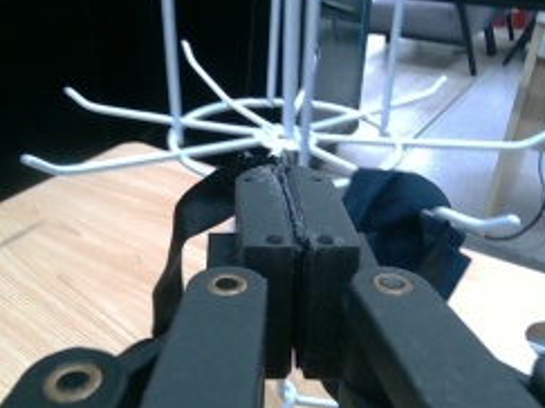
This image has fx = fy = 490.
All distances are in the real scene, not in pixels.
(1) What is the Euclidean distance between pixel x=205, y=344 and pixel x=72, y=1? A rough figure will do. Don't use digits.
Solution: one hundred thirty-seven centimetres
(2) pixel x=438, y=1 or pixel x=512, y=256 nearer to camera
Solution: pixel x=438, y=1
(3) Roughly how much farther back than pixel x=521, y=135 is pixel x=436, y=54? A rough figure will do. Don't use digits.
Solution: two hundred two centimetres
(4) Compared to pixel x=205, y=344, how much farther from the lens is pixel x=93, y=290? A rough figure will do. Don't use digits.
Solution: thirty-seven centimetres
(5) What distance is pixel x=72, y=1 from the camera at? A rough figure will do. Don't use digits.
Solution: one hundred twenty-one centimetres
